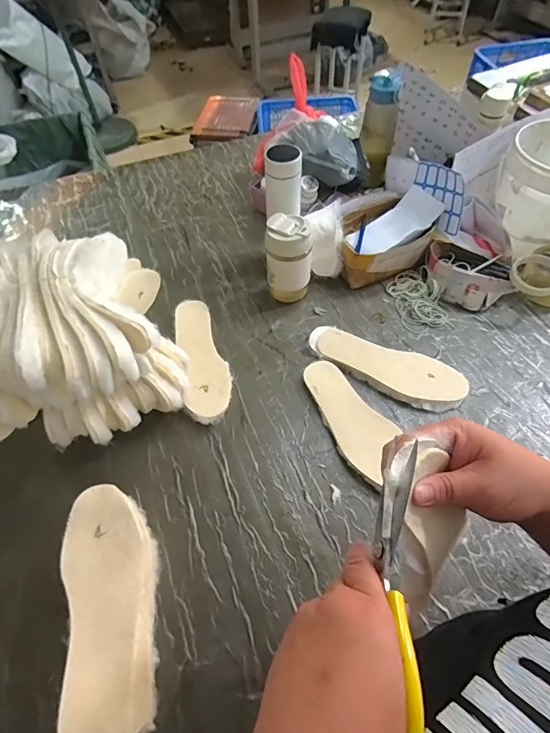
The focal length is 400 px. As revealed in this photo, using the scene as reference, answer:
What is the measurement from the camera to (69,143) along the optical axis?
4.701 ft

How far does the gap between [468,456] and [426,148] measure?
2.786 ft

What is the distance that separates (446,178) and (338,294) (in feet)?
0.952

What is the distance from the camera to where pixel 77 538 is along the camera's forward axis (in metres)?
0.466

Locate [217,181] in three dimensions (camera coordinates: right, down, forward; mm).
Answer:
(-145, -473, 1017)

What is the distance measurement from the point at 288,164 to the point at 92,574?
2.119 ft

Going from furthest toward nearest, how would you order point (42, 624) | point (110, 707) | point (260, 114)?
1. point (260, 114)
2. point (42, 624)
3. point (110, 707)

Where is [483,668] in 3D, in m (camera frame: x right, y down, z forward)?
(0.119, 0.171, 0.227)

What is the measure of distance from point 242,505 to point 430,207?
66.3 centimetres

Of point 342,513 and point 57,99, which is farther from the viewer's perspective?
point 57,99

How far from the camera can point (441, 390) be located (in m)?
0.644

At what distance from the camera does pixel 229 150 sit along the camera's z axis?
1087mm

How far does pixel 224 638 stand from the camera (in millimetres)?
471

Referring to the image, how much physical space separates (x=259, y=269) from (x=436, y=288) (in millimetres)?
357

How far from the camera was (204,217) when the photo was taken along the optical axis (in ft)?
3.076

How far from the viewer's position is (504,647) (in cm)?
23.2

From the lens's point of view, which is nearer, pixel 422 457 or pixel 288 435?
pixel 422 457

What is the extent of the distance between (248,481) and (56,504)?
0.907 feet

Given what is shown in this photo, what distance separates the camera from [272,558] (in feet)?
1.713

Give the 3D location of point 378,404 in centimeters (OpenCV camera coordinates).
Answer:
(17.0, 6.3, 65.1)

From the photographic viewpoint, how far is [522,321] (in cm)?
74.0

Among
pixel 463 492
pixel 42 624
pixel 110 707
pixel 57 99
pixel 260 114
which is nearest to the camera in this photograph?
pixel 463 492

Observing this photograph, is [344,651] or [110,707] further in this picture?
[110,707]
